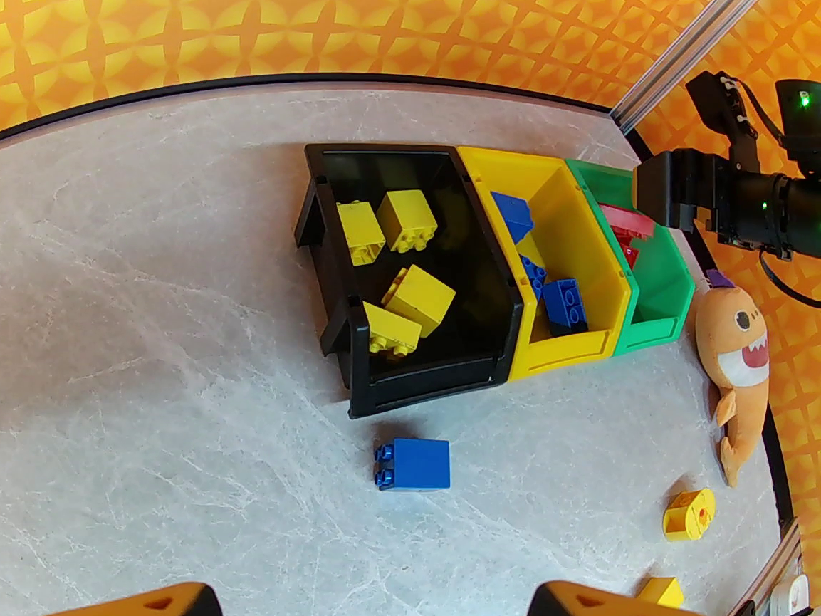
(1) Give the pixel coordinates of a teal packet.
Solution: Can't see any teal packet.
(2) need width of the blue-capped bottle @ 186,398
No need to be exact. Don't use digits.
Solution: Not visible.
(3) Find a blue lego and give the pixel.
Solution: 412,464
